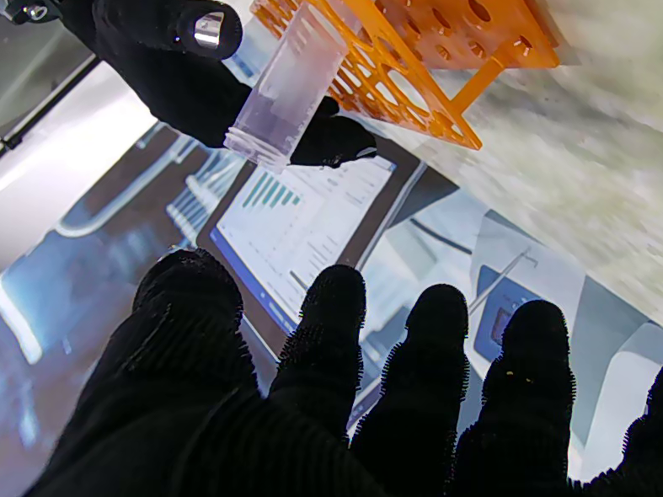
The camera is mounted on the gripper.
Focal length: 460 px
[request] Report the point-to-point distance between point (x=59, y=255) and point (x=8, y=41). (in meters) Format: JSON
[reply] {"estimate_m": 1.403}
[request] What's the as-the-crow-flies distance from point (x=80, y=18) to point (x=457, y=22), in meters? Format: JSON
[reply] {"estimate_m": 0.199}
[request] how far is it point (x=536, y=168) to point (x=337, y=43)
(in meters) Format: JSON
[reply] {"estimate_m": 0.172}
[request] Say which is nearer to the lens: point (x=337, y=43) or point (x=80, y=18). Format: JSON
[reply] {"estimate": "point (x=337, y=43)"}
[request] distance camera point (x=457, y=22)
(in meters) Format: JSON
[reply] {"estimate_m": 0.221}
[request] Is point (x=601, y=415) farther from the camera than point (x=536, y=168)? Format: JSON
[reply] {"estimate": true}
[request] Compute the depth of point (x=59, y=255) in camera coordinates. (in meters) Format: JSON
[reply] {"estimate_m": 1.070}
[request] How far into the scene is point (x=8, y=41), counting from the camera, in meters? Format: JSON
[reply] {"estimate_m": 1.972}
